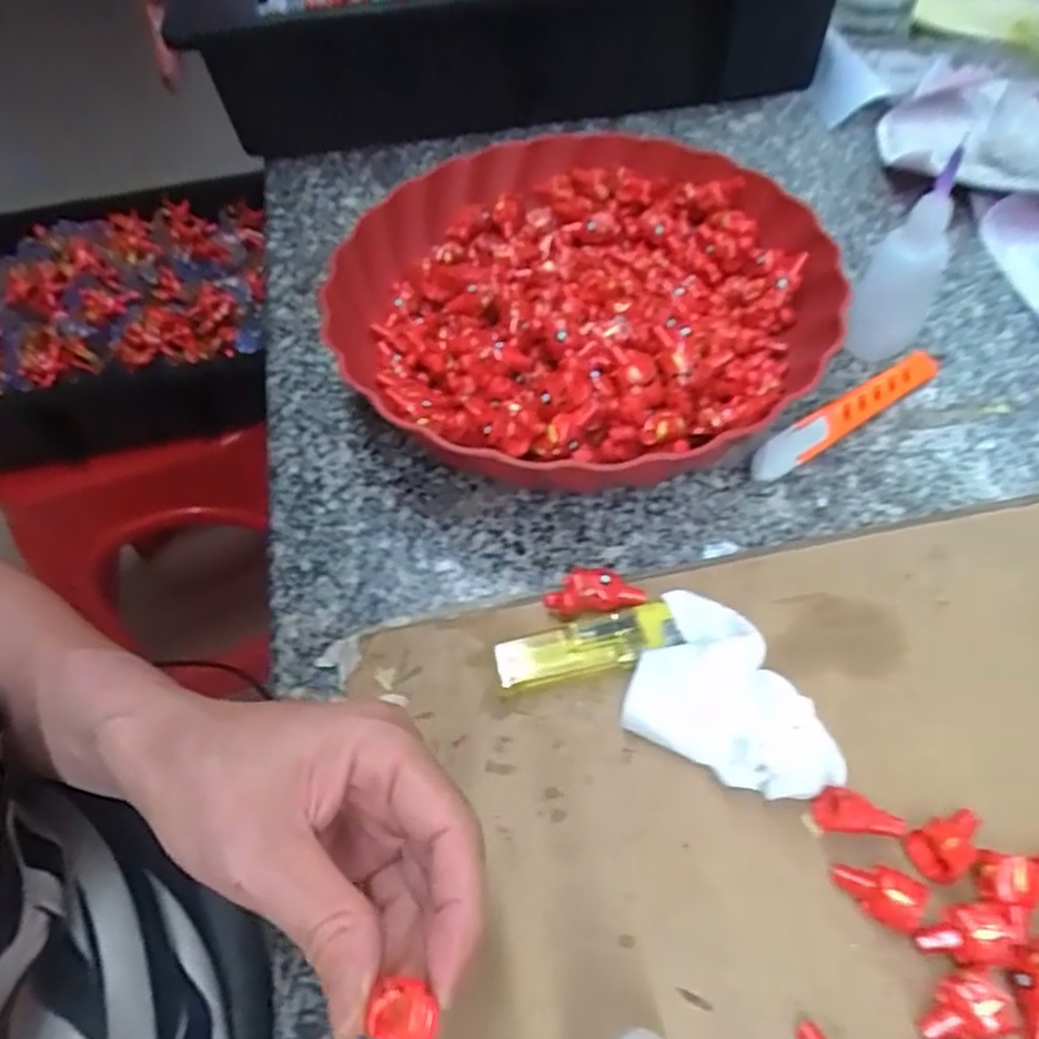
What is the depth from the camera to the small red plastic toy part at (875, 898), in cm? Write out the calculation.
Opposite edges: (830, 870), (925, 913)
Actual span across the view ≈ 3.3 cm
Apparent span = √((925 - 830)² + (913 - 870)²) = 104 px
Focal length ≈ 750 px
Distance = focal length · actual span / apparent span = 750 · 3.3 / 104 = 23.8 cm
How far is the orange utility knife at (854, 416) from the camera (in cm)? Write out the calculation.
Opposite edges: (750, 473), (936, 361)
Actual span across the view ≈ 10.4 cm
Apparent span = √((936 - 750)² + (473 - 361)²) = 217 px
Distance = focal length · actual span / apparent span = 750 · 10.4 / 217 = 35.9 cm
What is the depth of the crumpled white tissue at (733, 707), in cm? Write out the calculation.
Opposite edges: (638, 660), (847, 776)
Actual span across the view ≈ 8.6 cm
Apparent span = √((847 - 638)² + (776 - 660)²) = 239 px
Distance = focal length · actual span / apparent span = 750 · 8.6 / 239 = 27.0 cm
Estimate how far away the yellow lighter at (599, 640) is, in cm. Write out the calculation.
Opposite edges: (497, 673), (676, 626)
Actual span across the view ≈ 7.2 cm
Apparent span = √((676 - 497)² + (673 - 626)²) = 185 px
Distance = focal length · actual span / apparent span = 750 · 7.2 / 185 = 29.2 cm
